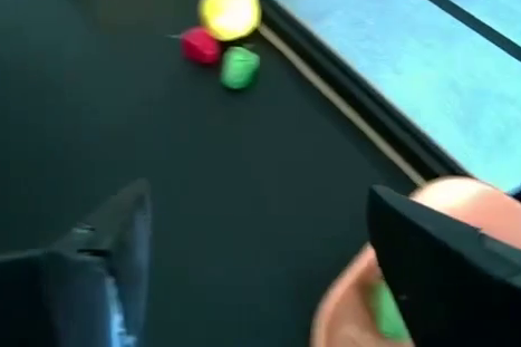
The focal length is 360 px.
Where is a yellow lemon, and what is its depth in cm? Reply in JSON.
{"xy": [231, 10], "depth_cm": 35.1}
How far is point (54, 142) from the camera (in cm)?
32.1
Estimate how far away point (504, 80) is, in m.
1.304
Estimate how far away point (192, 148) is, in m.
0.314
